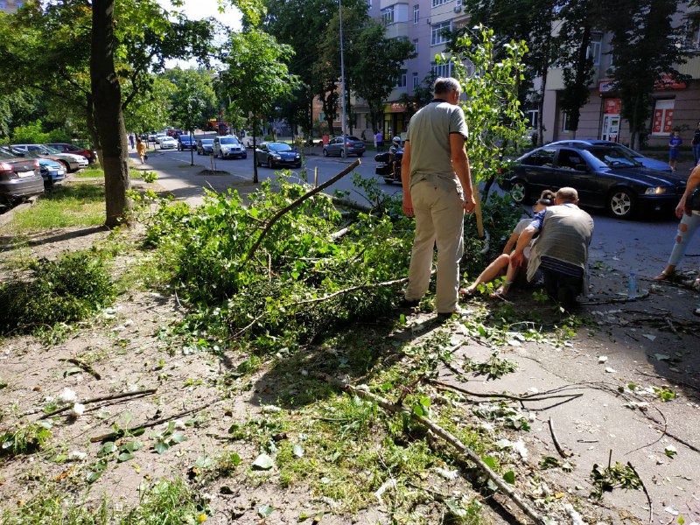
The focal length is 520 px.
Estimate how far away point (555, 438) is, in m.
3.12
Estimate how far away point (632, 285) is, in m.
5.98
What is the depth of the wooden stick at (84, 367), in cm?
435.2
